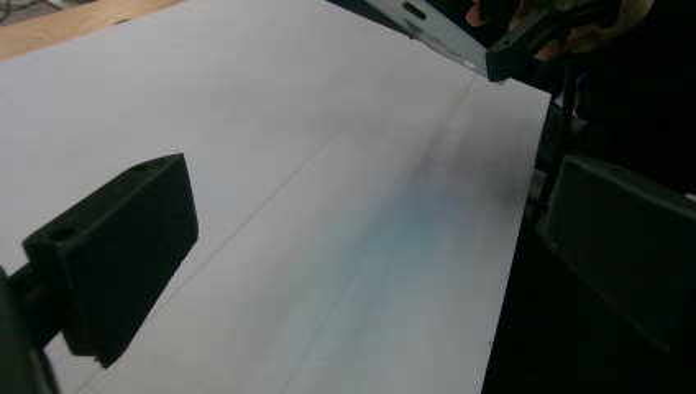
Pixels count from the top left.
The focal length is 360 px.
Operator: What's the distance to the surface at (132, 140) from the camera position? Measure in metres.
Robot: Close to 0.308 m.
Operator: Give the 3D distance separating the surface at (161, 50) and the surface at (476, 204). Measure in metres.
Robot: roughly 0.383 m
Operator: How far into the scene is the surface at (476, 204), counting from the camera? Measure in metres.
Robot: 0.342 m.
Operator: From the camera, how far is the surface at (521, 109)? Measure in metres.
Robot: 0.475 m.
